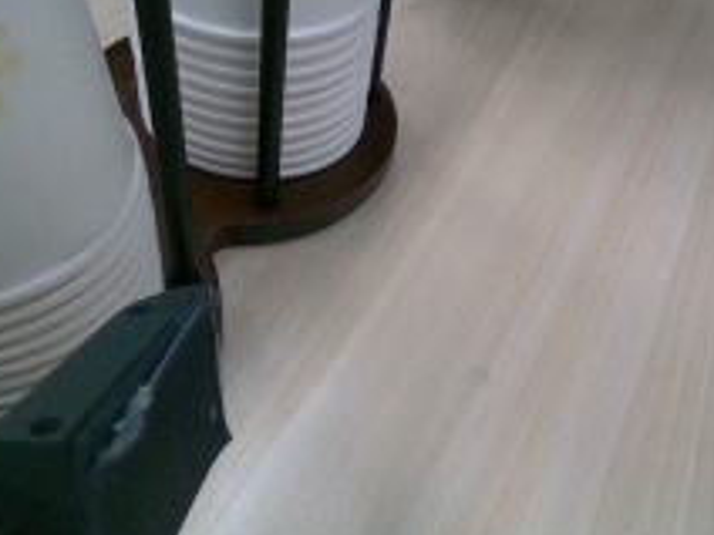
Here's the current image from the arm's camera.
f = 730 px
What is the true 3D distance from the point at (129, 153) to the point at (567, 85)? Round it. about 8 inches
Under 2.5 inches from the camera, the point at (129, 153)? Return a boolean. false
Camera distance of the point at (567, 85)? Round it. about 12 inches
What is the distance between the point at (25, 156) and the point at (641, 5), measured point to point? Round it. about 13 inches
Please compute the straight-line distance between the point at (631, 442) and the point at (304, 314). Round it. about 4 inches
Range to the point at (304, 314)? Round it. about 8 inches
